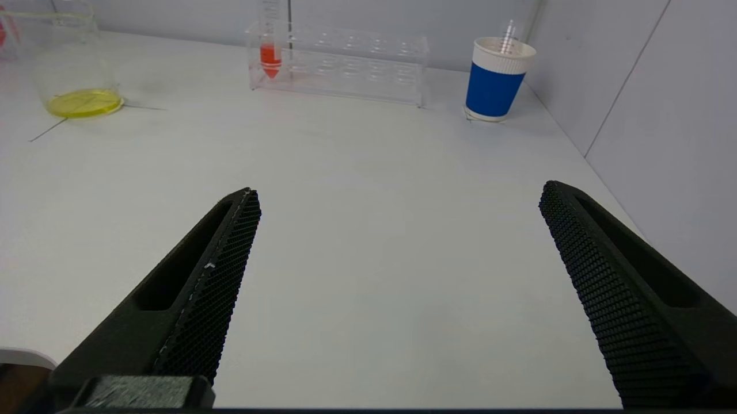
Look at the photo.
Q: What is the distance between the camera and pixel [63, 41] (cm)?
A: 35.9cm.
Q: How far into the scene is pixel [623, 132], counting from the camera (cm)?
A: 39.1cm.
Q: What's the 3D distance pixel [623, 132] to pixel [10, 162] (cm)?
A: 59.5cm.
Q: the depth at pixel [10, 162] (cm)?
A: 33.6cm.
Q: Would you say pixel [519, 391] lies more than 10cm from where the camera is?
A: Yep.
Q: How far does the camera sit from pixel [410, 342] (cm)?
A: 23.5cm.
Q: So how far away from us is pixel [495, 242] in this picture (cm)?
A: 31.8cm.
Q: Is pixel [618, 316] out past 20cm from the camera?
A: Nope.
